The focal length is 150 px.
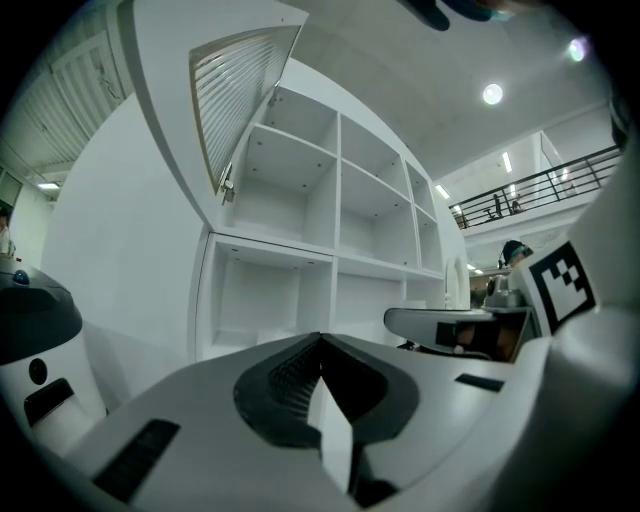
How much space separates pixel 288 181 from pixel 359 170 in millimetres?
276

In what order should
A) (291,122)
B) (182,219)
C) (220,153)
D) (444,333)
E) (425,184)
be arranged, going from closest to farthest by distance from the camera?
(444,333) → (220,153) → (182,219) → (291,122) → (425,184)

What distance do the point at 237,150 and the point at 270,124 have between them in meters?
0.507

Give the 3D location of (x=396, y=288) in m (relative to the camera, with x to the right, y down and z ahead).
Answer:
(0.457, 0.189, 0.835)

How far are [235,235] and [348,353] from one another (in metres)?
0.278

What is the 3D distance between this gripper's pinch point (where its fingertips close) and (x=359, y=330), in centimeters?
66.1

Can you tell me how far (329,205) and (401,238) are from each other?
404 millimetres

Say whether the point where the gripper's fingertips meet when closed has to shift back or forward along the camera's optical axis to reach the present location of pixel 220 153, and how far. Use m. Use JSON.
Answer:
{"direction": "forward", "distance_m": 0.071}

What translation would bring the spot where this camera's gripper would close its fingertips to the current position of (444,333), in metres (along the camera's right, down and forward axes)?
(0.091, 0.008, -0.017)

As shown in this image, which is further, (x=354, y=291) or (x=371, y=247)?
(x=371, y=247)

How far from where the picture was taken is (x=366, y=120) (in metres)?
1.109

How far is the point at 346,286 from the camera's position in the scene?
67.0 cm

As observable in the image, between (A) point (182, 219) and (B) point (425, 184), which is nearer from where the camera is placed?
(A) point (182, 219)

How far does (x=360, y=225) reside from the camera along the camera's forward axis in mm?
761

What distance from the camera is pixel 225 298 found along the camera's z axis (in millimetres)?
432

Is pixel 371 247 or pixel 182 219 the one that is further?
pixel 371 247

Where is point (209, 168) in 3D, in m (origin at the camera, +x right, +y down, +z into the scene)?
(-0.148, -0.119, 0.159)

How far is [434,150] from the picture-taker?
305.7 centimetres

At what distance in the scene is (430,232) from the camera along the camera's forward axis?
76.1cm

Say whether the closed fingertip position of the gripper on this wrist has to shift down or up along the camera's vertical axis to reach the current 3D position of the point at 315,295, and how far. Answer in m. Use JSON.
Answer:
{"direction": "down", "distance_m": 0.055}

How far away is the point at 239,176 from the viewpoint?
1.319ft

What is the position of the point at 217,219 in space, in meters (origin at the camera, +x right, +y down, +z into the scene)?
(-0.197, -0.072, 0.254)

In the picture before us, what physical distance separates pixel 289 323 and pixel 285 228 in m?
0.357

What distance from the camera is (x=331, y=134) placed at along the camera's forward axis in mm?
515

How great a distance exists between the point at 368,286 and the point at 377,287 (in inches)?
2.64

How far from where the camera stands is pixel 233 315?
17.15 inches

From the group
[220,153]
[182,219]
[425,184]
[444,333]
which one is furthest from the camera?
[425,184]
